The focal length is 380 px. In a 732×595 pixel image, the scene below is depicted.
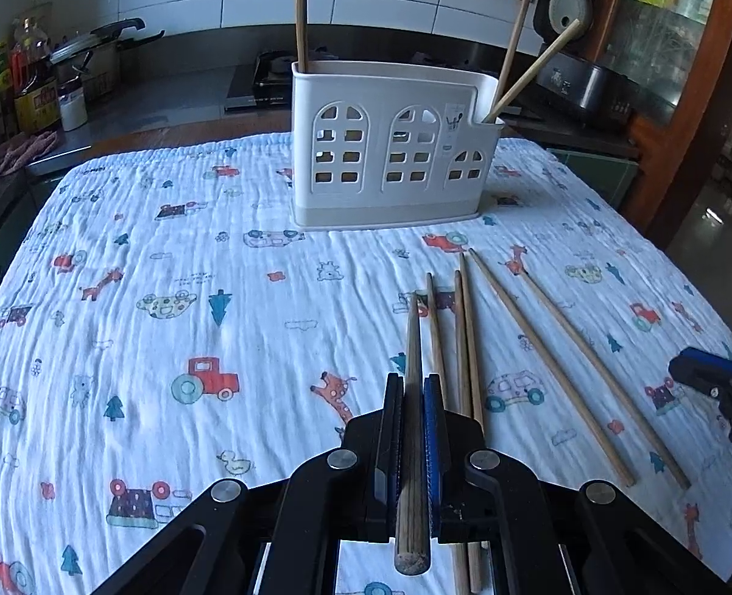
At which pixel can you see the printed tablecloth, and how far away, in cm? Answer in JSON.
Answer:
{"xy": [167, 324], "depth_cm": 24.9}

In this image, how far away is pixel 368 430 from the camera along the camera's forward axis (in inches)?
3.57

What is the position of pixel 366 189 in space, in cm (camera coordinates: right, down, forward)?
(0.0, -9.5, 32.3)

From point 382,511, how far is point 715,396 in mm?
203

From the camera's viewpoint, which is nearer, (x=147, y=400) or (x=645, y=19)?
(x=147, y=400)

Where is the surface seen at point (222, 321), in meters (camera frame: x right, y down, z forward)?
(-0.104, 0.017, 0.257)

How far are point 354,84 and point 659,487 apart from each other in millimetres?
369

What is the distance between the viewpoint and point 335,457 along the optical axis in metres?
0.076

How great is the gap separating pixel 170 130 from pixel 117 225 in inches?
10.96

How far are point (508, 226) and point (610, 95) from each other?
2.725 ft

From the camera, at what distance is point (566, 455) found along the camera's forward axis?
0.198 m

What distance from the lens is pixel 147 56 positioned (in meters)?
0.788

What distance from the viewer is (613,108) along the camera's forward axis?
2.677 ft

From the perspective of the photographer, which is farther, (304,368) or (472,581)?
(304,368)

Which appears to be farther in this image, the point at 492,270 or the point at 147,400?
the point at 492,270

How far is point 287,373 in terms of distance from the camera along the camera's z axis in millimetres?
234

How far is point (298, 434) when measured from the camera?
0.671ft

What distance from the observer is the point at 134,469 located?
0.568 ft
